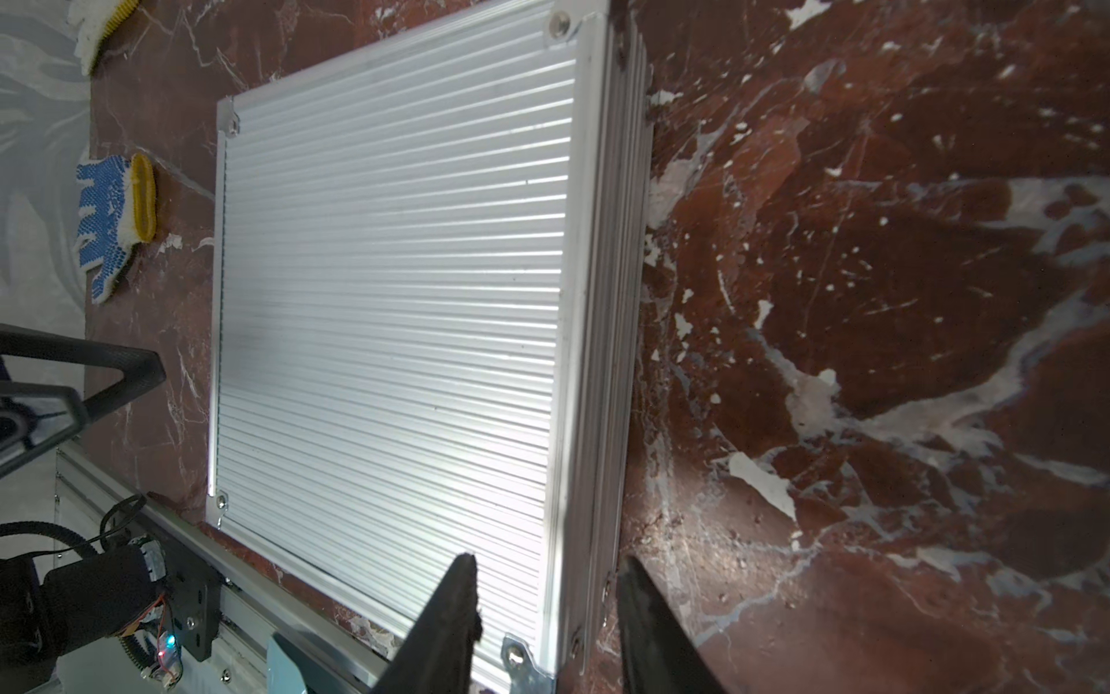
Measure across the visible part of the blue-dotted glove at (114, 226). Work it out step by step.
True size: about 12.1 cm
Endpoints: (113, 156), (115, 282)
Size in the image = sqrt((115 - 113)^2 + (282 - 156)^2) = 126 px
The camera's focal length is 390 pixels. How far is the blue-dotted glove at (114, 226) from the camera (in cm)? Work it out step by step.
Distance = focal length * true size / size in the image = 390 * 12.1 / 126 = 37.5 cm
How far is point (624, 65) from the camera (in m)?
0.12
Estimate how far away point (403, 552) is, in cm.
14.1
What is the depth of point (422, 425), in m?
0.14
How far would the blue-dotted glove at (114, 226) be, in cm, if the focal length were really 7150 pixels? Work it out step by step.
Distance = focal length * true size / size in the image = 7150 * 12.1 / 126 = 686.6 cm
